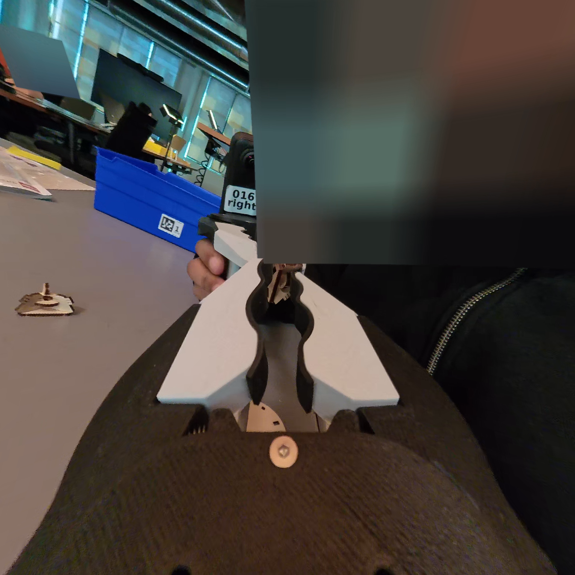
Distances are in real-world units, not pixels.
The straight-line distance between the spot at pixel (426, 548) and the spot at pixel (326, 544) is 0.016 m.
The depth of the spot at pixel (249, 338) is 0.082 m.
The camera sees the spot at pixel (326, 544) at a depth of 0.039 m.
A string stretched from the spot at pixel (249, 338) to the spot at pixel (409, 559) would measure 0.061 m.
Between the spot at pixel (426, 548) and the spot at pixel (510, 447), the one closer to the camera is the spot at pixel (426, 548).
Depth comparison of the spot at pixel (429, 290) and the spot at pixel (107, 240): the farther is the spot at pixel (107, 240).
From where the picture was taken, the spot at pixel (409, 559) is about 0.038 m away.
